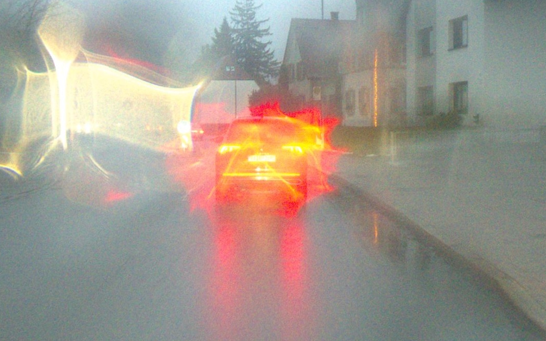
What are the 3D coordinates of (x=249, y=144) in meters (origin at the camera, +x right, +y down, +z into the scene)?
(-0.43, -0.47, 15.49)

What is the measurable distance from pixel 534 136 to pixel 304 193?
73.2ft

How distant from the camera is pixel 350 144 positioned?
3728 cm

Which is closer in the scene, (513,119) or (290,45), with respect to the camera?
(513,119)

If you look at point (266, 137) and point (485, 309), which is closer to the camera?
point (485, 309)

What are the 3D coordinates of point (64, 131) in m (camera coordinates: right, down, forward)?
(-13.55, -2.42, 55.07)

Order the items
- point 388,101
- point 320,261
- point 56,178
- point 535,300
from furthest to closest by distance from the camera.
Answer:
point 388,101
point 56,178
point 320,261
point 535,300

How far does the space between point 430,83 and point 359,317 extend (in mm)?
36009

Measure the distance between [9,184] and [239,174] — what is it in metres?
9.32

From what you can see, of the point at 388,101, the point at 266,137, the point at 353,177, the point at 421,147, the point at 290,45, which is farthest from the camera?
the point at 290,45

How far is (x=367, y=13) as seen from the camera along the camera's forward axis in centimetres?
5439

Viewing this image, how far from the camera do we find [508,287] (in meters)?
7.63

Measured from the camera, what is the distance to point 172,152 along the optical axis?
39.0m

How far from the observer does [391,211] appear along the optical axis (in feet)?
48.0

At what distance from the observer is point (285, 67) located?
246 feet

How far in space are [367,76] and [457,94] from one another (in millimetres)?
14872

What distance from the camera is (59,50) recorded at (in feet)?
170

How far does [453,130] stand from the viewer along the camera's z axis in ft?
114

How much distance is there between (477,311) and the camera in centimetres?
704

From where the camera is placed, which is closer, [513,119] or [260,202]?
[260,202]

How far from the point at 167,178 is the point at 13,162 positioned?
7589mm

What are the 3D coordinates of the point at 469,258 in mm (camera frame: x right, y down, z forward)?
(2157, 921, 9164)

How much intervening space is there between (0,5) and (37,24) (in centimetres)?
415
